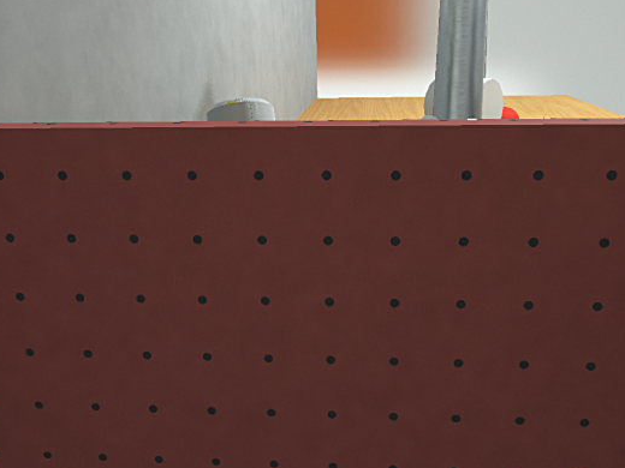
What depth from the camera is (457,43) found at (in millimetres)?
808

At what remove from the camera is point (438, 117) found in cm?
80.1

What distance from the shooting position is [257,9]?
3.727 feet

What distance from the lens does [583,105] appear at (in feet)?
5.845

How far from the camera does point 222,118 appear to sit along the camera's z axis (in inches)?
25.89

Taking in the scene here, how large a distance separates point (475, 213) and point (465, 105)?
1.702 ft

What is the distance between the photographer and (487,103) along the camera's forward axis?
924 mm

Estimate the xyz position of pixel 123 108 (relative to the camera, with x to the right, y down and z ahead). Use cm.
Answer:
(-16.7, -11.1, 56.1)

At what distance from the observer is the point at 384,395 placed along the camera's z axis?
1.119 feet

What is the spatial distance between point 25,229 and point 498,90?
77.1 cm

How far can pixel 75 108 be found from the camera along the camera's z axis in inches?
18.69

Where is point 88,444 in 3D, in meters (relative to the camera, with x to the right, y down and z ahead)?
(-0.129, 0.122, 0.372)

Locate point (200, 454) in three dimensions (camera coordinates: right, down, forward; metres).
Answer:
(-0.064, 0.126, 0.366)

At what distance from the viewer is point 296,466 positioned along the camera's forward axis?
14.23 inches

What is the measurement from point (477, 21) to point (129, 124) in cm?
62.6
